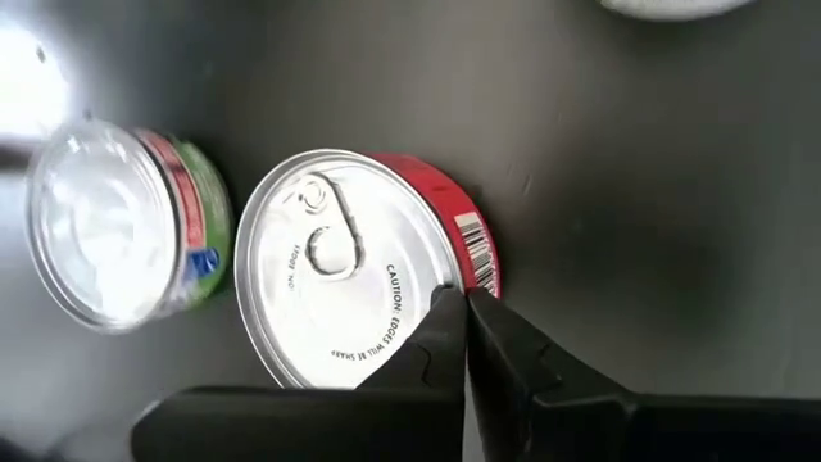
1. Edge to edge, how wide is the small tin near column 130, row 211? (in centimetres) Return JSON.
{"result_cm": 8.7}
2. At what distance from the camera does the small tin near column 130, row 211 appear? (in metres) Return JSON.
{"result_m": 0.160}
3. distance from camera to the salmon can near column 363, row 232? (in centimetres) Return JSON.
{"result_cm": 12.6}
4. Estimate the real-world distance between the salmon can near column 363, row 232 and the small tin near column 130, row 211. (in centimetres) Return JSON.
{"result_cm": 10.1}
